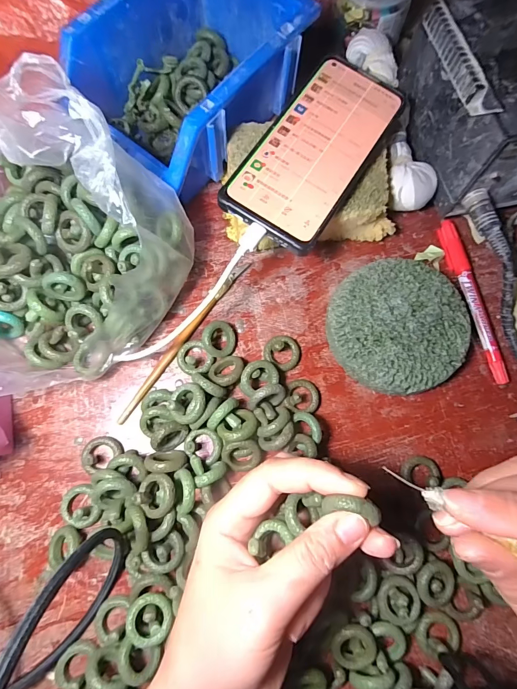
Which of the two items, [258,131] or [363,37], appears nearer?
[258,131]

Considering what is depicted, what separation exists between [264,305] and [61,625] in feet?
0.853

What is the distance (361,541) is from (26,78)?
0.319 metres

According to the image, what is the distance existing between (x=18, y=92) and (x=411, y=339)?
11.57 inches

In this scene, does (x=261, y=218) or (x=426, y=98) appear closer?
(x=261, y=218)

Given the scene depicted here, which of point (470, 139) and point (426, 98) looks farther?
point (426, 98)

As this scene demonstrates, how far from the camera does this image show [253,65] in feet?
0.788

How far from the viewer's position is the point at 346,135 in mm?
262

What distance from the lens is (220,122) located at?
0.800ft

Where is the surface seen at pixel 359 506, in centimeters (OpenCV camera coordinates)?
(4.6, 7.4, 16.1)

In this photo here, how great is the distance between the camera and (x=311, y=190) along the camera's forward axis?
0.249 m

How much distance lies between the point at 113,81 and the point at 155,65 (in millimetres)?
44

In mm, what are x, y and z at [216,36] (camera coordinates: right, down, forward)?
(-37, -274, 314)

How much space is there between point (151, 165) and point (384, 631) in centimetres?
35.2

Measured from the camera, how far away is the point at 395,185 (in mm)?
283

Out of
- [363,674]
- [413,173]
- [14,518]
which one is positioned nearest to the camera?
[363,674]

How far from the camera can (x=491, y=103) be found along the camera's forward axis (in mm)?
235

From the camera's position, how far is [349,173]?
255 mm

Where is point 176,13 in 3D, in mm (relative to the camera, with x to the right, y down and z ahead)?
(-67, -272, 289)

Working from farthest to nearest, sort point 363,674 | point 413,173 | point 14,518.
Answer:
1. point 413,173
2. point 14,518
3. point 363,674

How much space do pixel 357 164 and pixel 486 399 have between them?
0.204 meters

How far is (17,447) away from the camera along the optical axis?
0.254 metres

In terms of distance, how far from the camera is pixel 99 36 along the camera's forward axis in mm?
255
